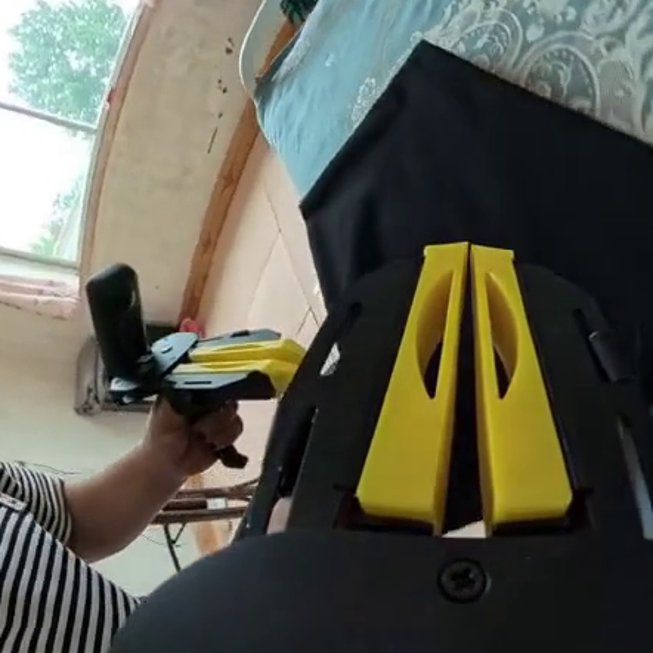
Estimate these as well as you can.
Input: How much distance separates the camera from the black pants at (548, 206)?
Output: 0.23 metres.
Input: How much distance separates the camera from pixel (207, 110)?
Output: 2.88 metres.
Input: How much distance separates the camera from pixel (401, 492)?
Output: 0.07 metres.
Input: How much distance separates the camera from pixel (136, 144)?
Output: 2.91 metres.
Input: How much distance separates the camera from pixel (609, 285)?
Output: 0.20 metres.
Input: How much distance separates the camera from pixel (164, 167)?
Output: 3.09 metres.
Input: How much distance separates the camera from pixel (327, 271)?
Output: 0.43 metres.
Input: How far is pixel (136, 144) away from the black pants at (548, 206)?
Output: 3.37 metres.
